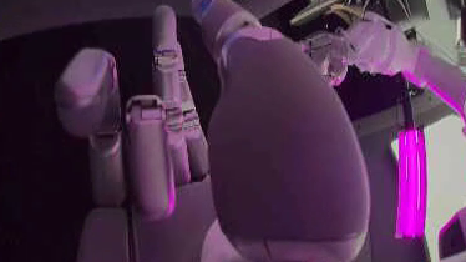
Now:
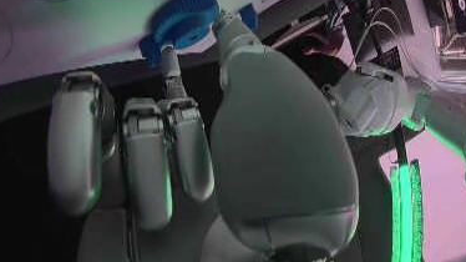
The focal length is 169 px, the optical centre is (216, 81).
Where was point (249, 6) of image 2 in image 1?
out of view
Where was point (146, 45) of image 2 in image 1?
out of view
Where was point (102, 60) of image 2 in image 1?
out of view
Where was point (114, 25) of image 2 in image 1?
out of view
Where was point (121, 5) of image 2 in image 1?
out of view
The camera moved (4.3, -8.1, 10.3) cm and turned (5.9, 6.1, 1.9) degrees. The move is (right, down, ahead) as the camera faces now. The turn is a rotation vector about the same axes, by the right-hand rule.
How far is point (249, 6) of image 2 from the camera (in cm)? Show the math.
In image 1: out of view, so can't triangulate
Depth by eye ≈ 20.5 cm
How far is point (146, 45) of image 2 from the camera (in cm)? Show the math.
In image 1: out of view, so can't triangulate
Depth by eye ≈ 14.5 cm
